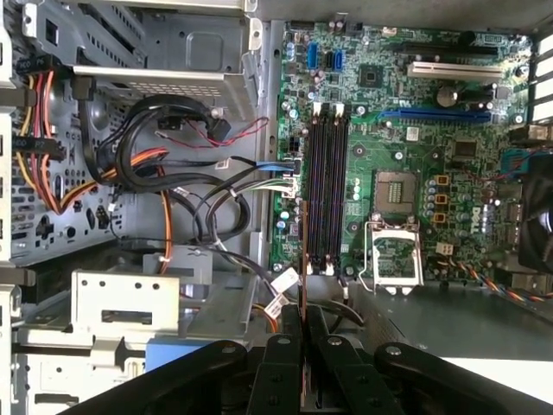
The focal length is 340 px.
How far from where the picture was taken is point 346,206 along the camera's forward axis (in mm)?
334

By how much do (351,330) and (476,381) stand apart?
27.1 centimetres

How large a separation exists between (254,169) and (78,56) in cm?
15.1

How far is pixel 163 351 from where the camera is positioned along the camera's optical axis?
18.3 cm

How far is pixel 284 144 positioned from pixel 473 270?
0.226 metres

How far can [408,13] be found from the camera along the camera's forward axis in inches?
11.90

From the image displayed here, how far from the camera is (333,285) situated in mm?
346

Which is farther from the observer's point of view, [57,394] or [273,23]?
[273,23]

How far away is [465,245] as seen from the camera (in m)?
0.339

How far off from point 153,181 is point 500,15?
0.334 m

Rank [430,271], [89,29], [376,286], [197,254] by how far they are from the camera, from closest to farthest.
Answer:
[89,29] → [197,254] → [376,286] → [430,271]

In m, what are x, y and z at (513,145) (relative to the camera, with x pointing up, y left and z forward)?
(0.064, -0.233, 0.333)

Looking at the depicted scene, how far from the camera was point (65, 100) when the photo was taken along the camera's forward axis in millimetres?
226

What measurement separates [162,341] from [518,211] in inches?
13.26

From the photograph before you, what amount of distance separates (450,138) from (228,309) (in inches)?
10.40

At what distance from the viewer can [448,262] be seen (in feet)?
1.111

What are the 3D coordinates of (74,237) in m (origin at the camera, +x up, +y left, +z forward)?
(-0.020, 0.154, 0.257)

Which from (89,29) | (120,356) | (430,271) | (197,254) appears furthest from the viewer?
(430,271)

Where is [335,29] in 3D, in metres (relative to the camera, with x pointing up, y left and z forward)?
(0.171, -0.055, 0.320)

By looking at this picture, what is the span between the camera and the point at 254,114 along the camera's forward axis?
308 mm

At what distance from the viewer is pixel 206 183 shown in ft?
0.995

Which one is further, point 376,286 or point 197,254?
point 376,286

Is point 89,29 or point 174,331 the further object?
point 89,29
